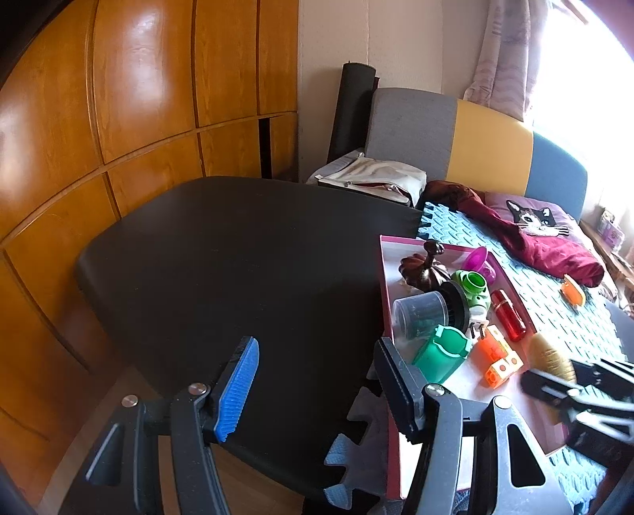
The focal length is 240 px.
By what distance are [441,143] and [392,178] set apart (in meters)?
0.449

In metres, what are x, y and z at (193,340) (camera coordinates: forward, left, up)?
(0.241, 0.136, -0.070)

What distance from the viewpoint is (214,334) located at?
9.75 inches

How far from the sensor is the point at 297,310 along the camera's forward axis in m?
0.276

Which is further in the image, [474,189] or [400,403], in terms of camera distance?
[474,189]

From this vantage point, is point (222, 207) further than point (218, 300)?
Yes

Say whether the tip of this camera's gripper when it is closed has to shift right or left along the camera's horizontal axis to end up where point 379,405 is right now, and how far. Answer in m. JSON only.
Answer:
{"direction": "right", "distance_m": 0.054}

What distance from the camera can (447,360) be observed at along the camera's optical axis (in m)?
0.152

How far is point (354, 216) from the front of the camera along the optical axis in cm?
45.0

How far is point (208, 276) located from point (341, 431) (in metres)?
0.263

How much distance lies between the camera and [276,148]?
1.146 meters

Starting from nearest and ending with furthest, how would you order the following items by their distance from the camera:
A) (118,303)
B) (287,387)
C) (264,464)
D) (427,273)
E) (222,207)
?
(264,464), (287,387), (427,273), (118,303), (222,207)

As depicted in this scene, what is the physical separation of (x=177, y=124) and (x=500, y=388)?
3.281ft

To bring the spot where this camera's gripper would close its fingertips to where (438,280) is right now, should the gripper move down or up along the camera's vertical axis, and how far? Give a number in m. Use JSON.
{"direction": "up", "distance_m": 0.031}

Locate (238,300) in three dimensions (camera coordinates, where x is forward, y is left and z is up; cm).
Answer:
(28.8, 9.4, -2.9)

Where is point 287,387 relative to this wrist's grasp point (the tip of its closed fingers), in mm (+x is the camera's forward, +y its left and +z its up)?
(73, 25, -65)

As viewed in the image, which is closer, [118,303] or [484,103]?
[118,303]

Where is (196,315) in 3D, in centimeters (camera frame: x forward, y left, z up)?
(26.9, 14.3, -4.6)

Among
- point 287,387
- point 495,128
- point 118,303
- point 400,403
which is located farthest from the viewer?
point 495,128

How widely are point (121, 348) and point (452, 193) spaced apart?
33.20 inches

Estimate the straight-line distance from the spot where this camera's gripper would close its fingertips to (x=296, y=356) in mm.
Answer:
109

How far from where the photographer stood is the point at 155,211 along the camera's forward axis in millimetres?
514

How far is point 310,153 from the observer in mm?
1364

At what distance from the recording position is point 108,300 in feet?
0.922

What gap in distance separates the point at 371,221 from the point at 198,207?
0.388 metres

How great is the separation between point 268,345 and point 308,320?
52 millimetres

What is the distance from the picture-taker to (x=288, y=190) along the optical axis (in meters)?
0.559
